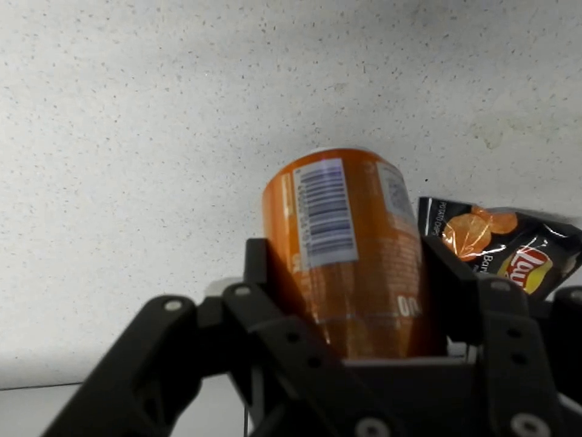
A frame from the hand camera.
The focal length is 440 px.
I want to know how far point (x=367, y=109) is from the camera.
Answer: That's 38.6 centimetres.
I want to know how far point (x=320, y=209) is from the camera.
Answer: That's 14.6 centimetres.
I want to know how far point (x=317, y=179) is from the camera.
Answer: That's 15.2 centimetres.
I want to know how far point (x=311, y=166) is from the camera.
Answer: That's 15.5 centimetres.
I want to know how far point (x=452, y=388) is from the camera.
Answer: That's 9.1 centimetres.
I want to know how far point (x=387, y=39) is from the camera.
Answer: That's 35.1 centimetres.
